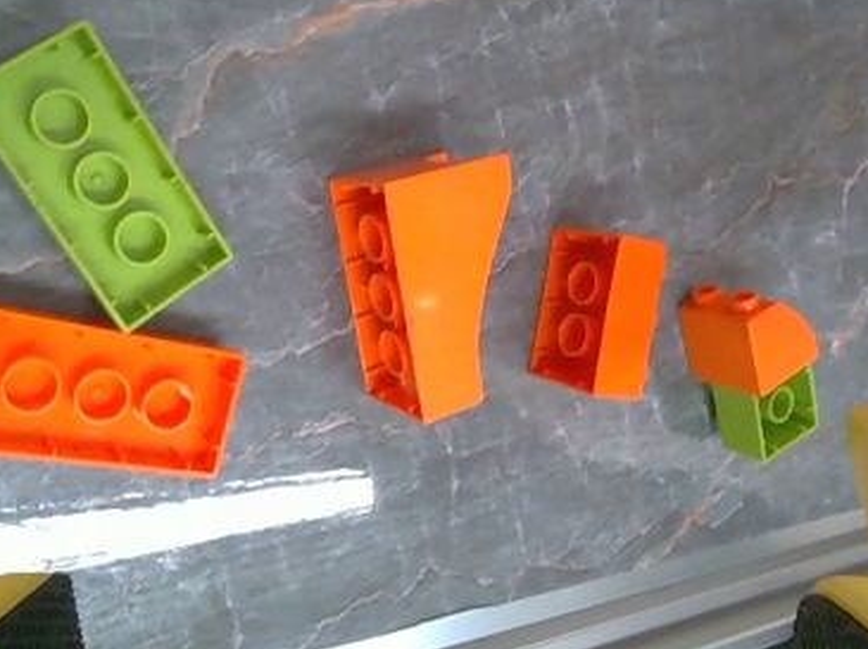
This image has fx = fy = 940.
Q: Which direction, right or left, takes the gripper closer to the orange block @ (46,388)?
A: Left
Q: Moving the orange plate @ (602,293) horizontally to reach the orange block @ (46,388): right or left?
A: Left
